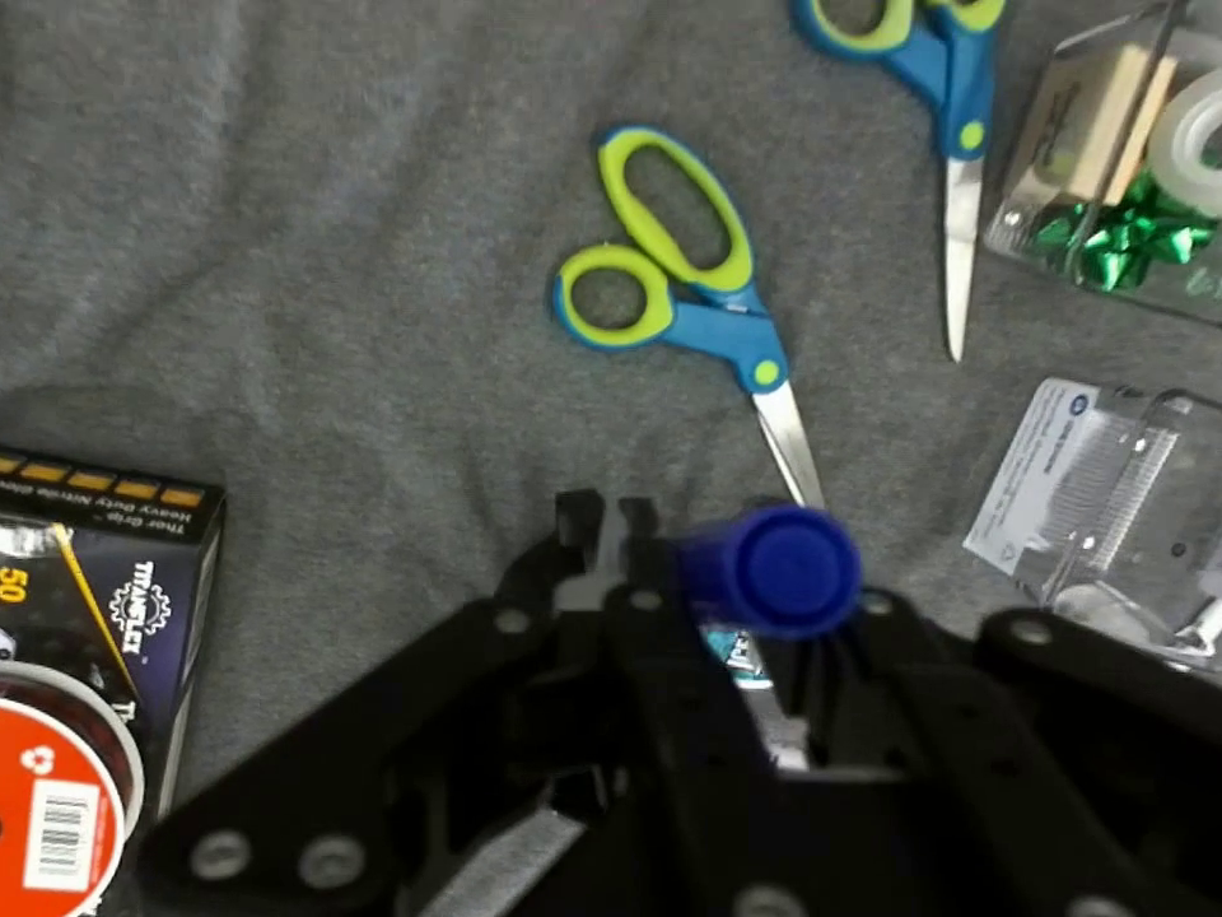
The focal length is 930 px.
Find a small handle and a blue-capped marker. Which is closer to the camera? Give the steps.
Small handle: at (717, 282), depth ≈ 38.3 cm
Blue-capped marker: at (774, 562), depth ≈ 12.9 cm
Compare the depths: 12.9 < 38.3
Closer to the camera: blue-capped marker
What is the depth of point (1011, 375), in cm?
42.7
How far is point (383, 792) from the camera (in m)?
0.091
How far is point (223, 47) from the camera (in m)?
0.339
